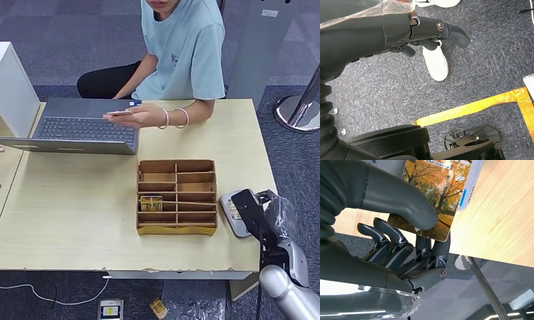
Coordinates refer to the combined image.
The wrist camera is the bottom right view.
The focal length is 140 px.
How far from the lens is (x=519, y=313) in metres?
2.88

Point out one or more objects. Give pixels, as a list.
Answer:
- ID card (431, 200)

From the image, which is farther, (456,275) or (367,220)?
(456,275)

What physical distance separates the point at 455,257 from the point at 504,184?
1352 millimetres

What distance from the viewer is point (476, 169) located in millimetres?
181

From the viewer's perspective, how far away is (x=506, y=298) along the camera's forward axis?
105.85 inches

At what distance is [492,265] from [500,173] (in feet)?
5.81

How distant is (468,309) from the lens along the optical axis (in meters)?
2.54

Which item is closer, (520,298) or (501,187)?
(501,187)

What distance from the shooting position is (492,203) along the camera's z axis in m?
0.23

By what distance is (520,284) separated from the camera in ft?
7.89

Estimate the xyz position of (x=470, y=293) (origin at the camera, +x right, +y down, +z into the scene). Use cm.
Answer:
(65.4, 80.4, 213.0)

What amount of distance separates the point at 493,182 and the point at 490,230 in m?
0.10

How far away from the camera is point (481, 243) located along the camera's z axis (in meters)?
0.29

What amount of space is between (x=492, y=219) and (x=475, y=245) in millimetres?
64

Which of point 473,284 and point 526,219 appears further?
point 473,284

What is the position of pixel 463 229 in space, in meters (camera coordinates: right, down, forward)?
(0.065, -0.019, 0.254)

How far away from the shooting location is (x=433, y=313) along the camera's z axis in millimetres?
2296
